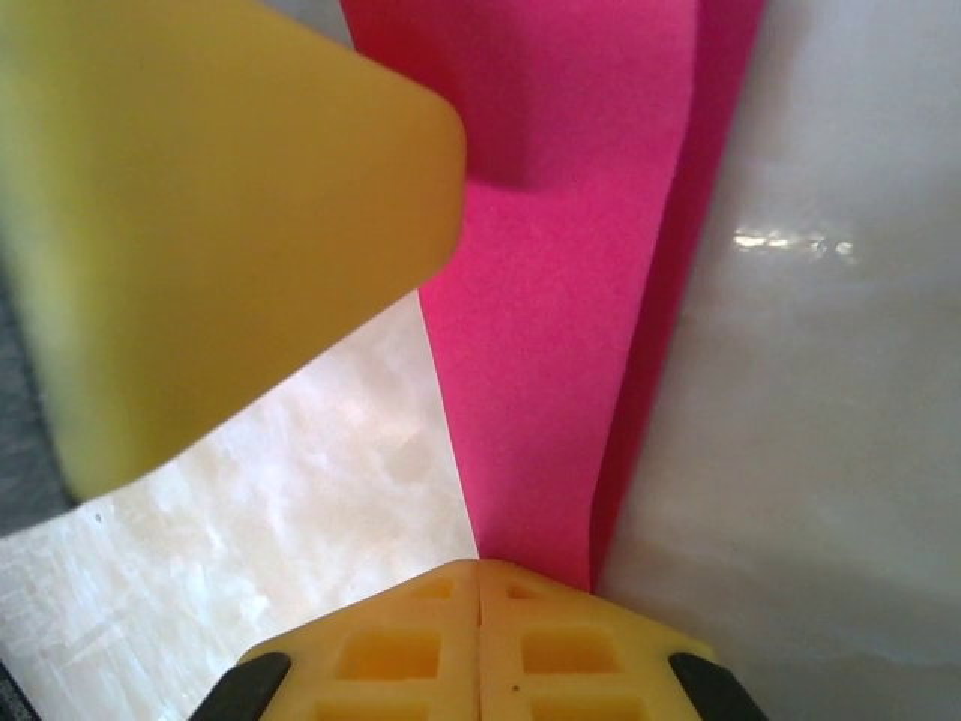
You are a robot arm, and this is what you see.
To center the paper at (x=556, y=347) on the tool axis, the gripper moves 1 cm to the right and 4 cm up.
